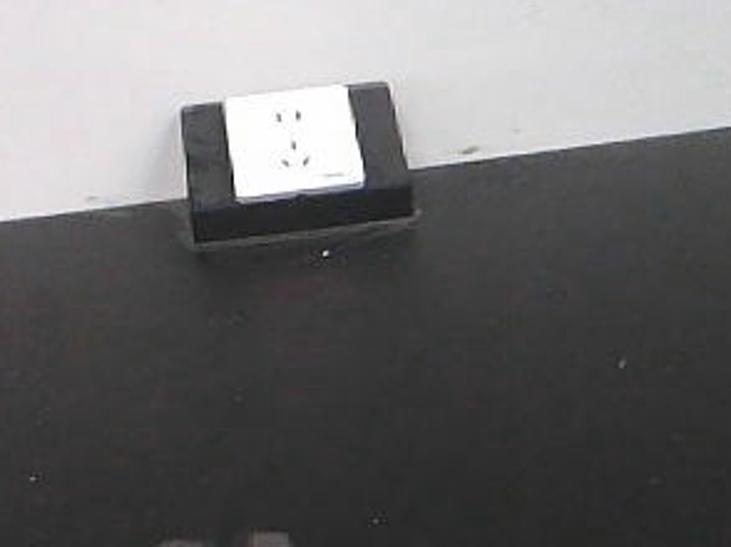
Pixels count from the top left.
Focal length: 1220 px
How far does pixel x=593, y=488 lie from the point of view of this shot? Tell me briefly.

Looks like 20.9 inches.

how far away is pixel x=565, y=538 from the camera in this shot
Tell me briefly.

Somewhere near 19.7 inches.

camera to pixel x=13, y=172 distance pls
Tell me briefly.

Approximately 33.3 inches.

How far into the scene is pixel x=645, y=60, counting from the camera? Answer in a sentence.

The camera is 34.8 inches from pixel x=645, y=60.

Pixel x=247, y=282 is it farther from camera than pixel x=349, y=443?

yes

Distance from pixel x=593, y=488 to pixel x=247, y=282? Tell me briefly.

roughly 11.0 inches

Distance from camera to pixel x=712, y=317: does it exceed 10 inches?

yes

